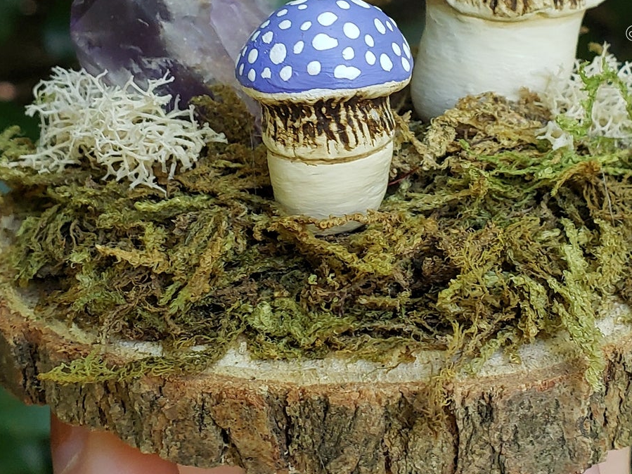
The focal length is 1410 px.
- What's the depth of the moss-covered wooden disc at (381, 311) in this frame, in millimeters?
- About 173 millimeters.
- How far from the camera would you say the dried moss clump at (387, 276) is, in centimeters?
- About 17.4 centimeters.
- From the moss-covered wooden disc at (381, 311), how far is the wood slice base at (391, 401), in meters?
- About 0.013 meters.
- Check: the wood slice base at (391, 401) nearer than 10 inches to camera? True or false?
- True.
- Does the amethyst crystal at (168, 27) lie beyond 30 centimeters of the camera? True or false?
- False.
